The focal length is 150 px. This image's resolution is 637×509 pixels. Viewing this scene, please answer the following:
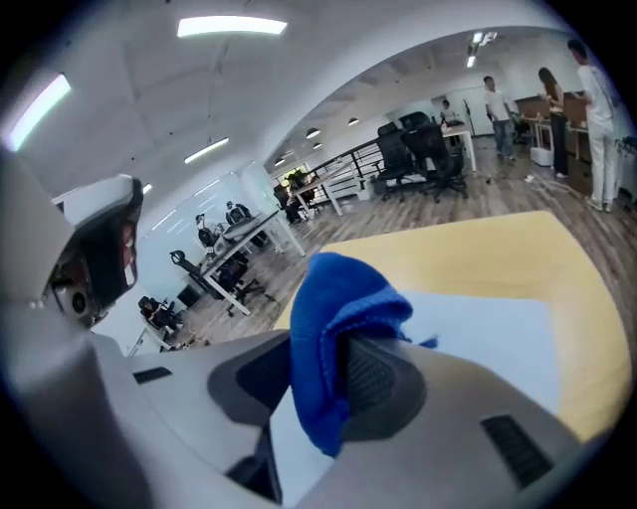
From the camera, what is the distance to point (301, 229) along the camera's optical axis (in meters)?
3.438

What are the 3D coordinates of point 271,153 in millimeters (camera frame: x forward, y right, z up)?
(3987, -1523, 3145)

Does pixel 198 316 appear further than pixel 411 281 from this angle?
Yes

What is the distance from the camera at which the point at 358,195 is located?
2.945 metres

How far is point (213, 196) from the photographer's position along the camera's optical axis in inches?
149.96

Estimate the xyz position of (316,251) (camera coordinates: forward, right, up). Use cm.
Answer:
(220.7, -7.0, 6.8)

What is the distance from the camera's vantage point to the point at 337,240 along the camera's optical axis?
2137 millimetres

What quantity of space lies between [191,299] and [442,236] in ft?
16.450

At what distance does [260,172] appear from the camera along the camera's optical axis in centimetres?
457.1

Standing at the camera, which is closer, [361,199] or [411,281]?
[411,281]

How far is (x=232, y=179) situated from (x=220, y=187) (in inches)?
18.08

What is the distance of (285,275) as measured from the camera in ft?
6.716

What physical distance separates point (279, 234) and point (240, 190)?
7.693 feet

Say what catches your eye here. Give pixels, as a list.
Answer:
- sheet (499, 329)
- cloth (343, 287)

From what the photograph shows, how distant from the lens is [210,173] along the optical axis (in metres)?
3.560

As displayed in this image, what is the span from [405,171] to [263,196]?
440.1cm

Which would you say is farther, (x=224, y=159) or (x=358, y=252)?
(x=224, y=159)

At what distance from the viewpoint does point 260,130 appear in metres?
3.518
